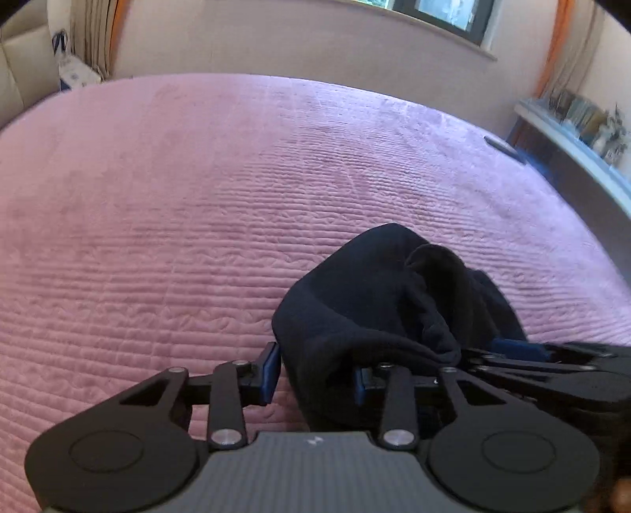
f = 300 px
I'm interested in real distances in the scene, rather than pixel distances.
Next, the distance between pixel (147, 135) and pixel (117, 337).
13.6 inches
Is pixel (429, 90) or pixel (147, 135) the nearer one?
pixel (147, 135)
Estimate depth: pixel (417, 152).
19.3 inches
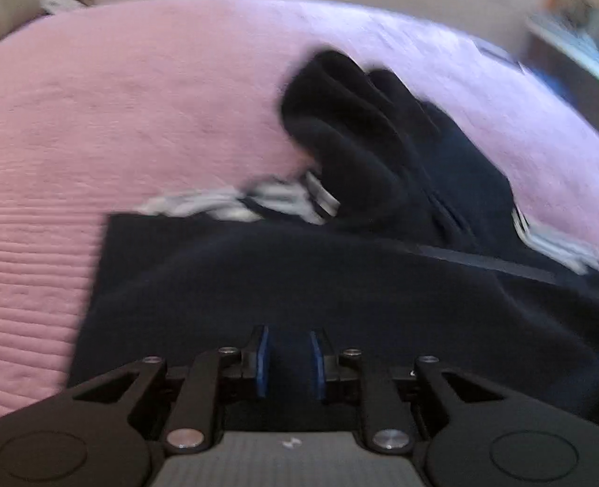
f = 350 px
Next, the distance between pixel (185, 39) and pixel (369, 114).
17.1 inches
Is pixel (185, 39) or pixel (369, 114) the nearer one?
pixel (369, 114)
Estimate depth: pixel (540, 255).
10.2 inches
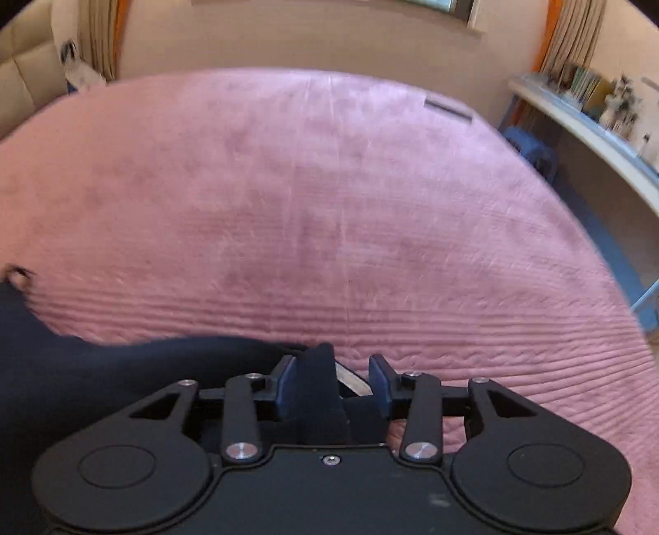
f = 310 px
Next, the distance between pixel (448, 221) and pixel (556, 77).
73.9 inches
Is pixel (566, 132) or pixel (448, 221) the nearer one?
pixel (448, 221)
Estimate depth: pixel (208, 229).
12.4 inches
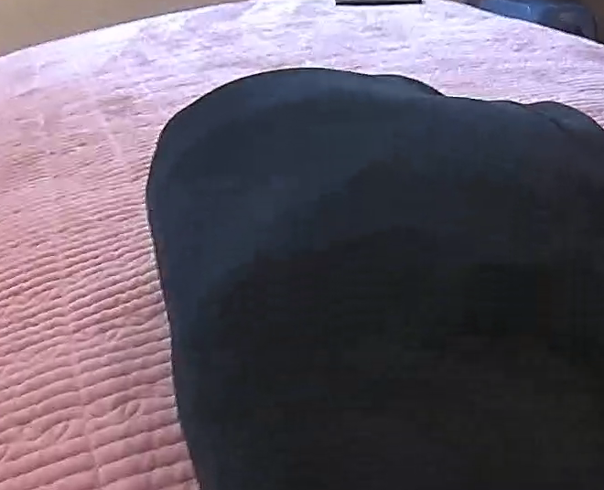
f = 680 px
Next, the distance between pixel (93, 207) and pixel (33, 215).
1.6 inches
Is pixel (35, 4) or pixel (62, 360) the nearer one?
pixel (62, 360)
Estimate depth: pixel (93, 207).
15.2 inches
